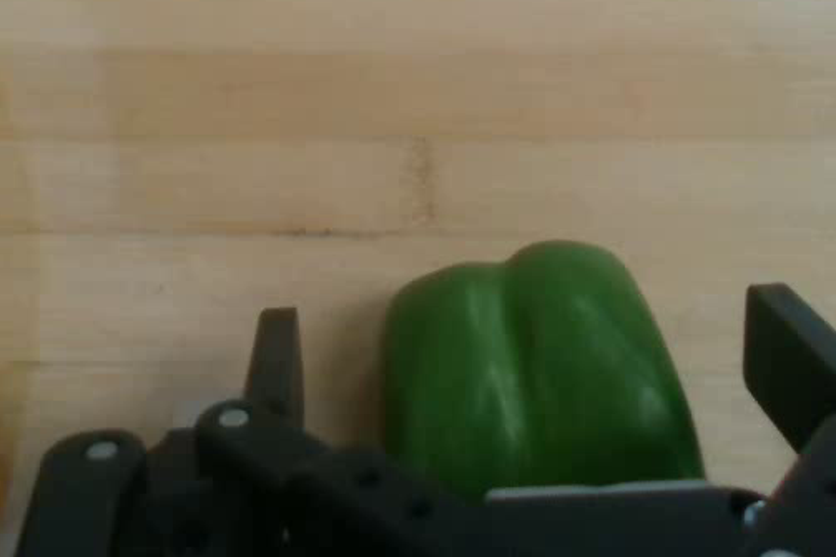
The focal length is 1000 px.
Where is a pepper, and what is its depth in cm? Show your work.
Pixel: (529, 373)
Endpoints: (382, 381), (668, 355)
Span in pixels = √((668 - 382)² + (381 - 355)²) = 287 px
Actual span ≈ 5.4 cm
Depth = focal length × actual span / span in pixels = 1000 × 5.4 / 287 = 18.8 cm
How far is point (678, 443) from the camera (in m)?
0.173
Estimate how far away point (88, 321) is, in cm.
25.0
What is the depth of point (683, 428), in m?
0.175
